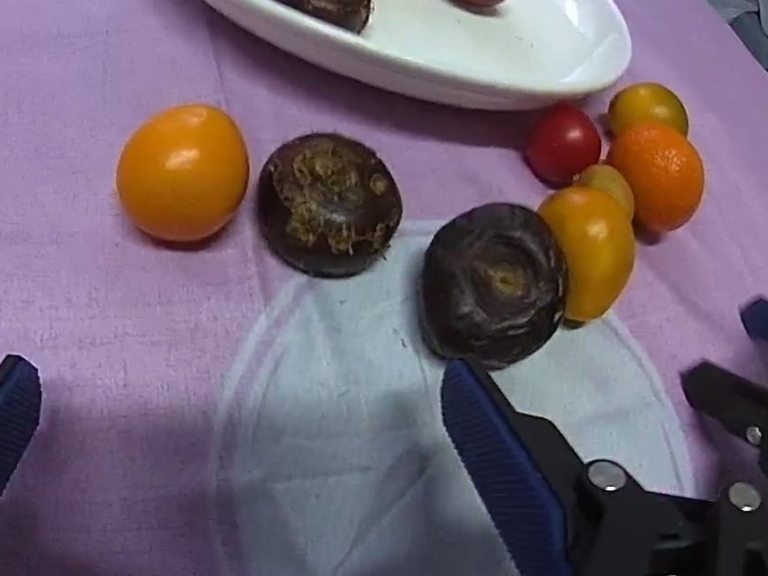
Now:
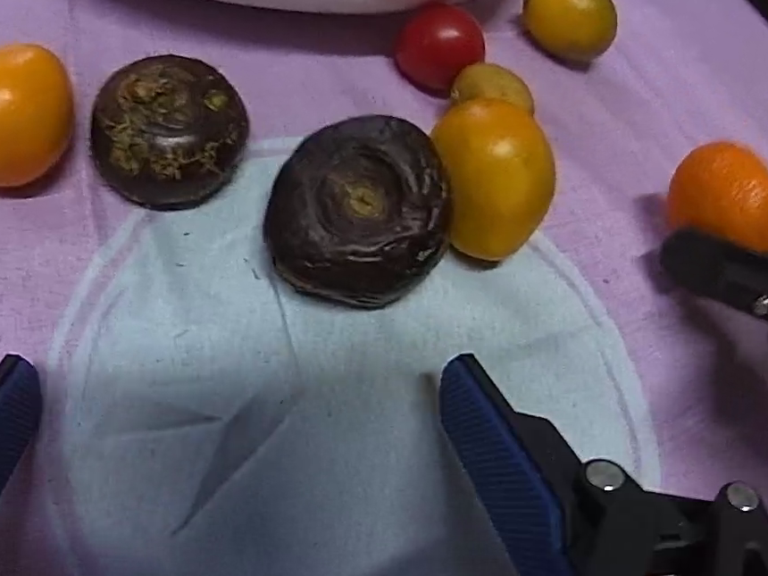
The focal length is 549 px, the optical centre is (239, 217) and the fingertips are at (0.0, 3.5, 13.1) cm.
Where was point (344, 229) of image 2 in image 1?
[497, 308]
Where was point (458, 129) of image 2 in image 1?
[558, 211]
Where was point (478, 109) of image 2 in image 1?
[577, 196]
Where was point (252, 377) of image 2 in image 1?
[402, 433]
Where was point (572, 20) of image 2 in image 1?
[652, 127]
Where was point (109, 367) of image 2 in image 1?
[277, 420]
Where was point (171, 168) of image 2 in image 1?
[344, 244]
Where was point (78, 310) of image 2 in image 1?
[245, 365]
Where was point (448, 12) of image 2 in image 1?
[574, 119]
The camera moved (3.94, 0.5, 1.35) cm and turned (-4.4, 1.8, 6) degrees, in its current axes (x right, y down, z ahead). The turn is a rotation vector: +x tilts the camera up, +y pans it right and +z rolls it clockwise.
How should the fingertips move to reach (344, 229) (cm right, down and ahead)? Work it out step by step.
Match in image 1: (497, 308)
Lens distortion: too large to triangulate
Depth by eye ~ 11.5 cm
Right of the camera = (x - centre x) * depth / focal length = (344 - 239) * 11.5 / 549 = 2.2 cm
Down from the camera = (y - centre y) * depth / focal length = (229 - 217) * 11.5 / 549 = 0.3 cm
From the fingertips = (right, down, depth) - fingertips = (2.2, 0.3, 11.5) - (0.0, 3.5, 13.1) = (2.2, -3.2, -1.6) cm
Between the fingers? no
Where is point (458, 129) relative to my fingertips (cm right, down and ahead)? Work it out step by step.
Match in image 1: (558, 211)
Lens distortion: too large to triangulate
Depth by eye ~ 12.7 cm
Right of the camera ~ 5.4 cm
Down from the camera ~ -2.2 cm
From the fingertips = (right, down, depth) - fingertips = (5.4, -2.2, 12.7) - (0.0, 3.5, 13.1) = (5.4, -5.7, -0.4) cm
Between the fingers? no
